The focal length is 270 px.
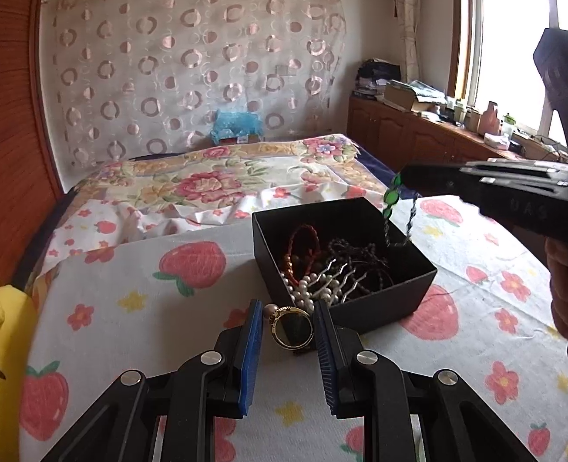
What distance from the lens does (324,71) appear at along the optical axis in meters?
1.858

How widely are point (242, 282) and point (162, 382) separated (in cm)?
19.6

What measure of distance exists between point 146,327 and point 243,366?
0.185 m

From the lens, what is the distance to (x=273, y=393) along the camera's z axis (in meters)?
0.170

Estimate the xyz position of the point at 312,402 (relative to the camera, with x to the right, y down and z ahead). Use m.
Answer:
(0.020, 0.123, 0.164)

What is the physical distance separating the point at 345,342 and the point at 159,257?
0.861 ft

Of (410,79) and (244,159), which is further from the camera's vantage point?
(410,79)

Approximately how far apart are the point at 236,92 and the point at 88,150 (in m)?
1.240

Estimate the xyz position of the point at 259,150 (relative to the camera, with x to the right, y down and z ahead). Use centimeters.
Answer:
(-12.5, -40.8, 132.2)

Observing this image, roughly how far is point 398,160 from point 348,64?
958mm

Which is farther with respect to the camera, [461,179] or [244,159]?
[244,159]

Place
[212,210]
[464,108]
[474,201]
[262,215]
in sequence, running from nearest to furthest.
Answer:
[474,201] < [262,215] < [212,210] < [464,108]

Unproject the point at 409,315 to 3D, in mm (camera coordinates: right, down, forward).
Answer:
(119, 80, 226)

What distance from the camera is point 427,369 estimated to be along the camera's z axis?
7.03 inches

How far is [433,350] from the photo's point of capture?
0.193 m

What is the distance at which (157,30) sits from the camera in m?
1.321

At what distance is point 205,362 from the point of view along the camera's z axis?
2.75 inches

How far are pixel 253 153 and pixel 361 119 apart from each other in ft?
3.935

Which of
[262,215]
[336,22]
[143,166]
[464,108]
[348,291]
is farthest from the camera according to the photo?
[336,22]

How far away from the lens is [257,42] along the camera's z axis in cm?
161.9

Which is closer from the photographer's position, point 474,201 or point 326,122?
point 474,201

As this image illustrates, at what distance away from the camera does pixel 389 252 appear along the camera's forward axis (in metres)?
0.257

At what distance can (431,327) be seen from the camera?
0.700ft
